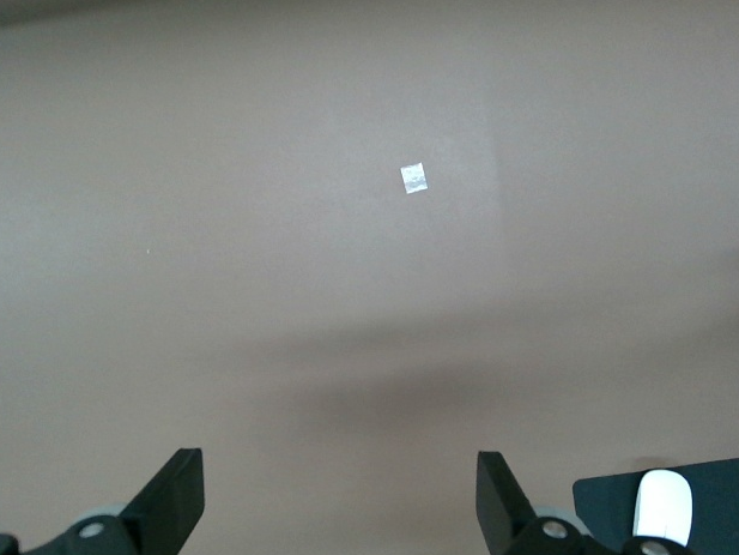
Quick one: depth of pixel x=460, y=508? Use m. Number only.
0.553
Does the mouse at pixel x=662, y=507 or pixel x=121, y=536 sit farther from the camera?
mouse at pixel x=662, y=507
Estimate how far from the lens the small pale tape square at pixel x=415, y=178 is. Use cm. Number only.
52.4
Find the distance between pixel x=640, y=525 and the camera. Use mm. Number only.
522
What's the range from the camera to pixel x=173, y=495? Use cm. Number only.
12.7
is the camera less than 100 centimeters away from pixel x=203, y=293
yes
